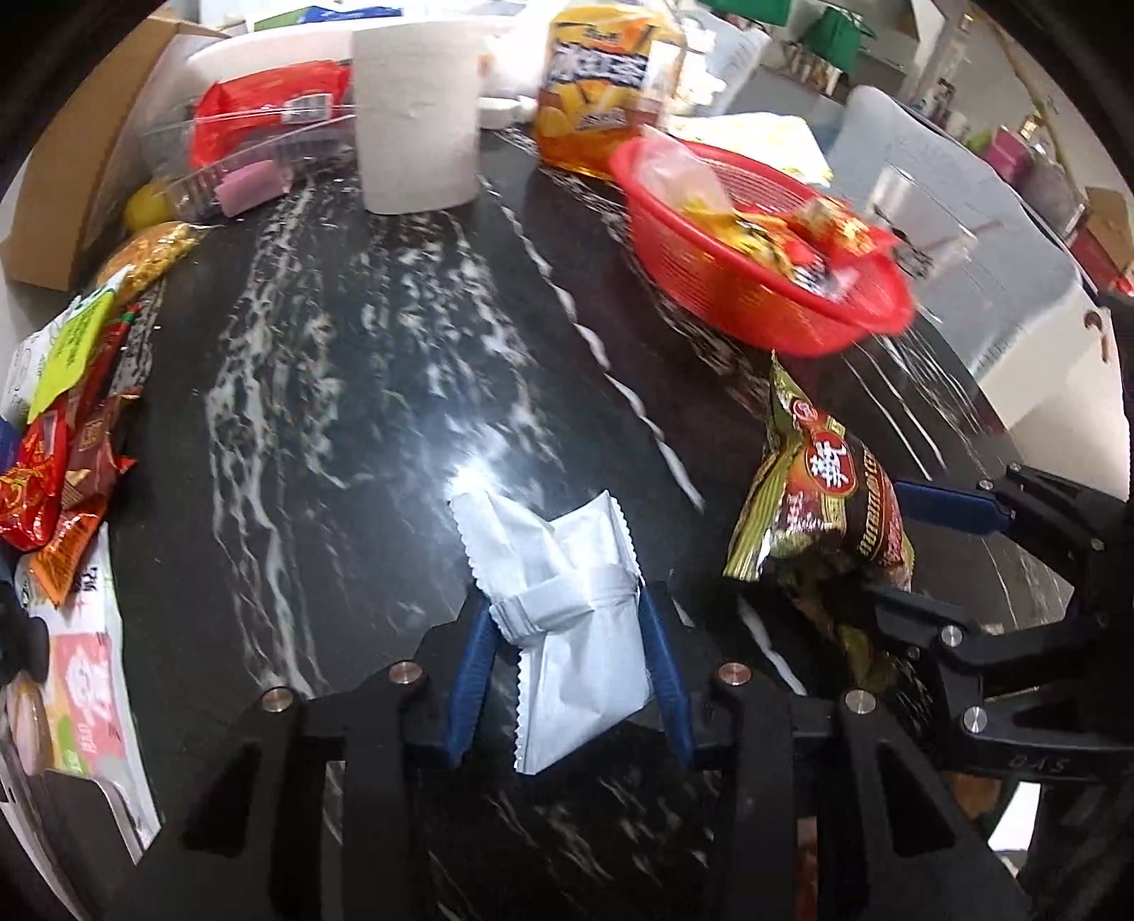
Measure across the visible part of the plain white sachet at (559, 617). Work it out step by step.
Physical span ~ 3.4 cm
Edges: (501, 632), (637, 599)
Apparent span = sqrt((637 - 501)**2 + (632 - 599)**2) = 140 px
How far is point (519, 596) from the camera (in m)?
0.098
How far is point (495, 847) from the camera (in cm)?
9.1
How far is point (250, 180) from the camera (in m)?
0.196
